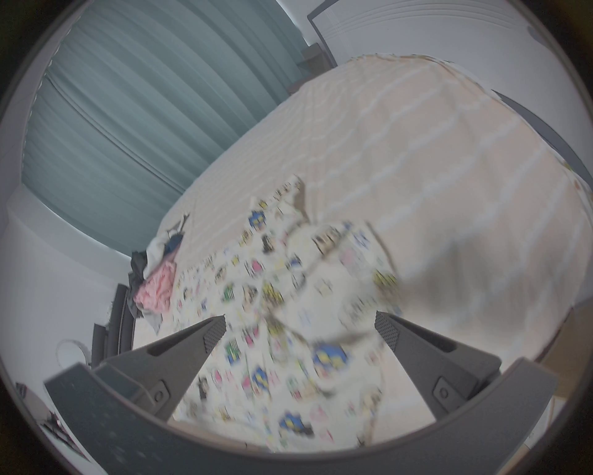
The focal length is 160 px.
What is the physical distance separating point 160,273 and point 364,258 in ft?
2.39

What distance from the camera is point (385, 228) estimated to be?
0.21 m

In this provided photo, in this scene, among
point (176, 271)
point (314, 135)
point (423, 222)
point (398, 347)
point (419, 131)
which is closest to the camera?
point (398, 347)

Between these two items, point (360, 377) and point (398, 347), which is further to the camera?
point (360, 377)

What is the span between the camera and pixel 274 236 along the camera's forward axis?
0.32 meters

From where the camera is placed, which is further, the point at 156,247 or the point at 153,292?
the point at 156,247

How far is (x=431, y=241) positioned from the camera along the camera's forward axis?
0.537 feet

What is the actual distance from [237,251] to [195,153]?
1.39 metres

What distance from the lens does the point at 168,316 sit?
44.7 centimetres

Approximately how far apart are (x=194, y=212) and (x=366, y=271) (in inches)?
32.69

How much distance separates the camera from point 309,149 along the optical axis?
395 millimetres

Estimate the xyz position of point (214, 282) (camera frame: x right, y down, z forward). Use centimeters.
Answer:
(-20.1, 11.0, 35.9)

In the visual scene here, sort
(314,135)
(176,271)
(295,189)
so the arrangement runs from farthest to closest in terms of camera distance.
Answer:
(176,271) > (314,135) > (295,189)

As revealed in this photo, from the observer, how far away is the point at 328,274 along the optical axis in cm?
22.5

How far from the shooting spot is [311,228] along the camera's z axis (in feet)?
0.80

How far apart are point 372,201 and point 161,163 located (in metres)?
1.77

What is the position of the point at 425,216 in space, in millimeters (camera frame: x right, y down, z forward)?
(172, -29, 176)

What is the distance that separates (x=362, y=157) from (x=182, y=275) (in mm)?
639

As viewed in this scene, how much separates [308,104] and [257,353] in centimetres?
74.6

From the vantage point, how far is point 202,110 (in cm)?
95.4

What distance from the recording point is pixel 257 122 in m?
1.19

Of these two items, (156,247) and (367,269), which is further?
(156,247)

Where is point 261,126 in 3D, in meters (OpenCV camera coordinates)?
(-0.213, -0.681, 0.847)
